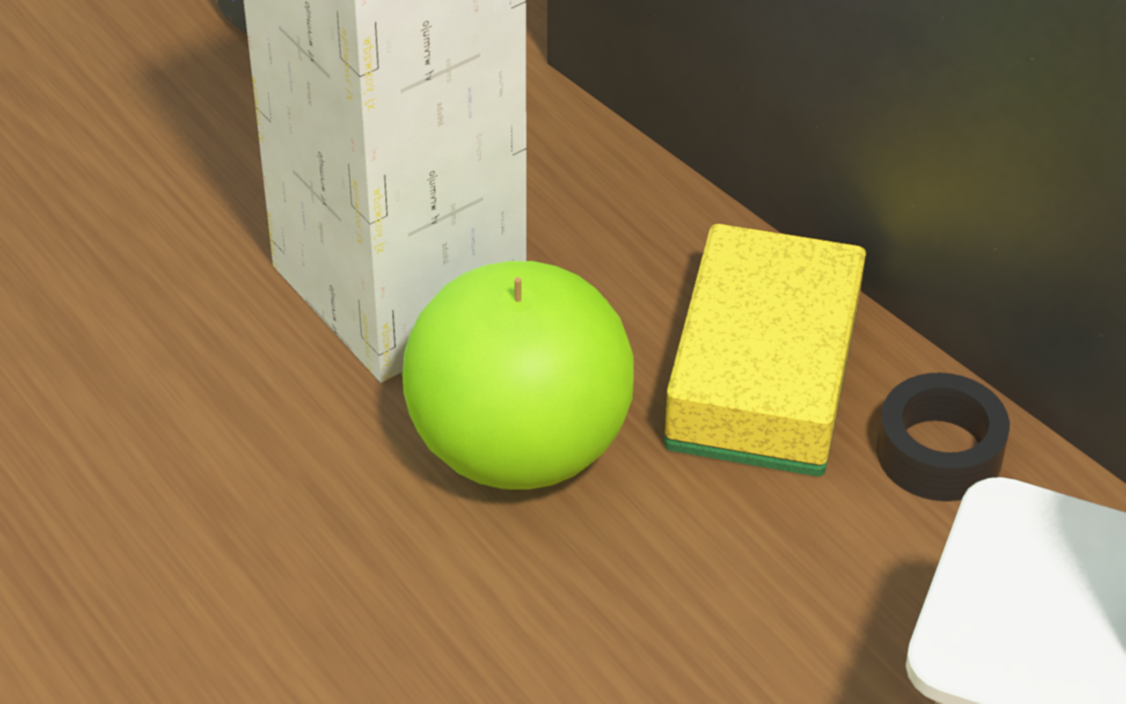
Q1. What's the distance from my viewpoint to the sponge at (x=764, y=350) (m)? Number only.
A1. 0.901

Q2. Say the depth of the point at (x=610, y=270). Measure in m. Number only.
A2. 0.975

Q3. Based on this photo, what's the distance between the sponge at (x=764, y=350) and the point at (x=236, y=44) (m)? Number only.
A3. 0.308

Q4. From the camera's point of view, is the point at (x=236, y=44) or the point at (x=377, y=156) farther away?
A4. point at (x=236, y=44)

